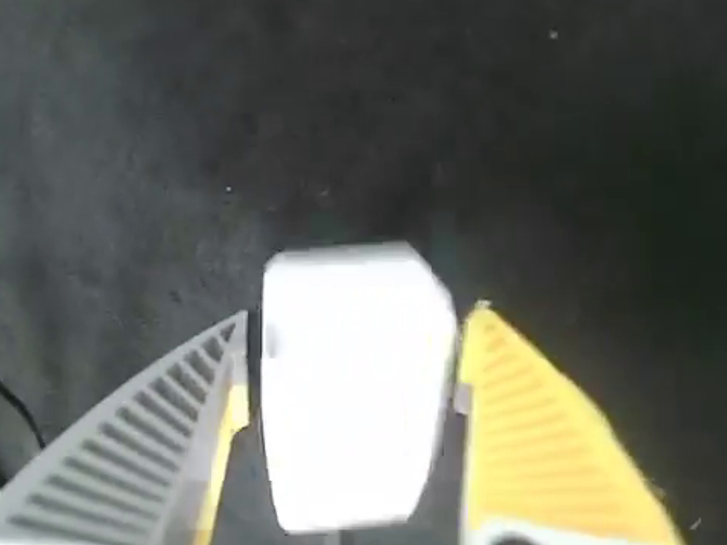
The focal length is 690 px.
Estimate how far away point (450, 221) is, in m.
0.144
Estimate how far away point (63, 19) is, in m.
0.137
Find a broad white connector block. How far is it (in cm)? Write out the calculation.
Location: (358, 319)
Endpoints: (358, 247), (358, 525)
Size in the image = 525 − 247 = 278 px
Physical size ≈ 4.9 cm
Depth = focal length × physical size / size in the image = 690 × 4.9 / 278 = 12.2 cm
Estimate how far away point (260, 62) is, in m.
0.137
